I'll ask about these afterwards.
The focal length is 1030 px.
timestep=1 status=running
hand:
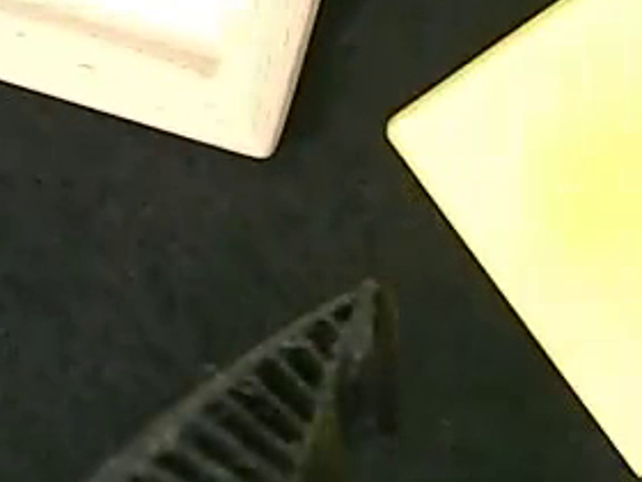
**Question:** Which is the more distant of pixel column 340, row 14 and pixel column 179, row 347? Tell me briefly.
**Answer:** Pixel column 179, row 347 is farther.

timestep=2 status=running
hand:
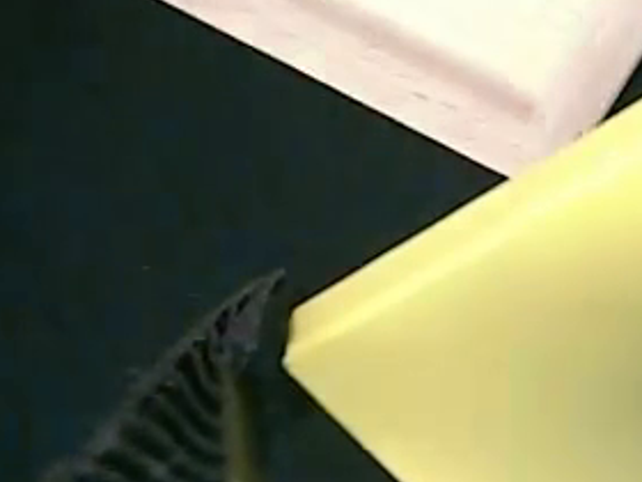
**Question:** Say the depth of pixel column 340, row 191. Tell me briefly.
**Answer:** 0.192 m, roughly.

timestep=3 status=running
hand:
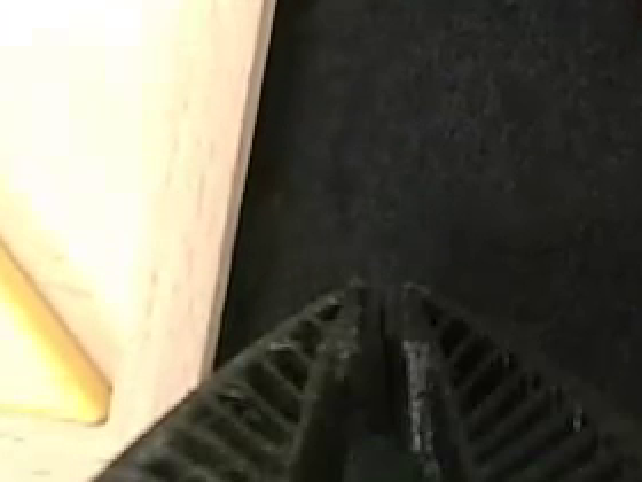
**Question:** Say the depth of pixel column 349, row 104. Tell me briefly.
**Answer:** About 0.139 m.

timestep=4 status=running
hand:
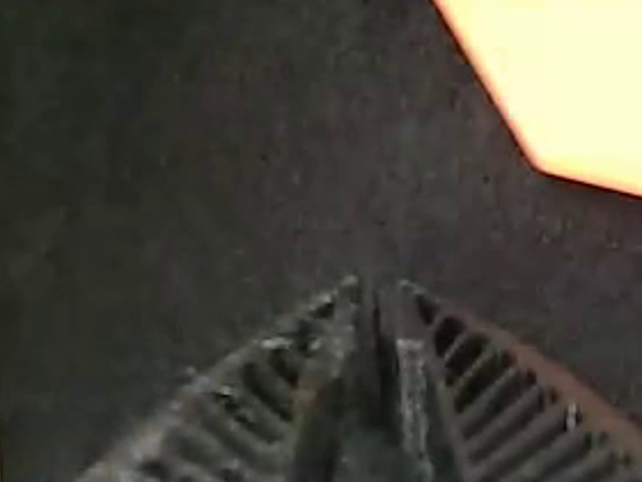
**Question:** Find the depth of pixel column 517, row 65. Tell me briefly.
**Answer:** About 0.127 m from the camera.

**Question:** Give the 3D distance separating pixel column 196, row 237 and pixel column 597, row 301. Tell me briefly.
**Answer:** Roughly 0.054 m in a straight line.

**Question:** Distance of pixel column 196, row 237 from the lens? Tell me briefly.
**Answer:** 0.141 m, roughly.

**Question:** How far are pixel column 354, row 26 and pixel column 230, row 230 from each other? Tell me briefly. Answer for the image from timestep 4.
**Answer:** Somewhere around 0.031 m.

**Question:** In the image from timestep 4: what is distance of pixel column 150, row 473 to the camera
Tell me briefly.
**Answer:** 0.101 m from the camera.

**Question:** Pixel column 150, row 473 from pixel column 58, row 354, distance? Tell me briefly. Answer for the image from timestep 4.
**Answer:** It comes to 0.047 m.

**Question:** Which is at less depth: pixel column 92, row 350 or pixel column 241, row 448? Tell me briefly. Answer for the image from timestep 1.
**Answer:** Should be pixel column 241, row 448.

